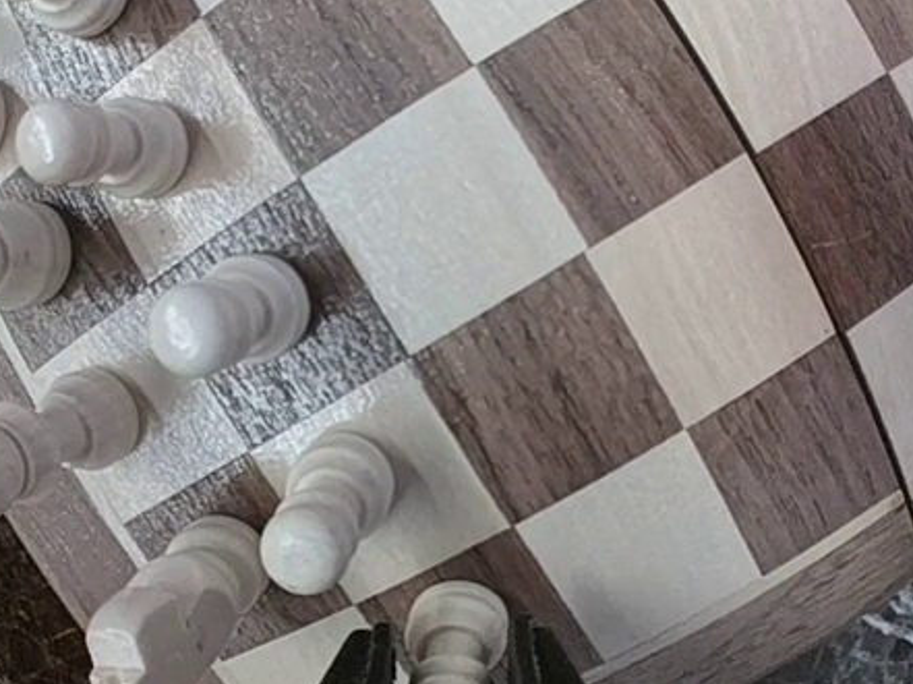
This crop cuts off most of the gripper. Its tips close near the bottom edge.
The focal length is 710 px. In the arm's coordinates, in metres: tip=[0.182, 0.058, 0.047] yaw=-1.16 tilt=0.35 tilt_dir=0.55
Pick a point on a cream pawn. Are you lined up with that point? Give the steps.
Cream pawn: at (454, 660)
Where the gripper would land: (451, 658)
Offset right in the image ≈ 0.001 m
Offset up in the image ≈ 0.003 m
Image right, in the arm's axes = (cos(yaw), sin(yaw)) = (cos(-1.16), sin(-1.16)) = (0.399, -0.917)
Image up, in the arm's axes = (-sin(yaw), cos(yaw)) = (0.917, 0.399)
Move = offset right · image right + offset up · image up = 0.001 · (0.399, -0.917) + 0.003 · (0.917, 0.399) = (0.003, 0.000) m
Goal = tip + move = (0.182, 0.058) + (0.003, 0.000) = (0.185, 0.058) m
Distance to move = √(0.003² + 0.000²) = 0.003 m
Lined up (within 0.02 m)? 0.003 < 0.02, so yes
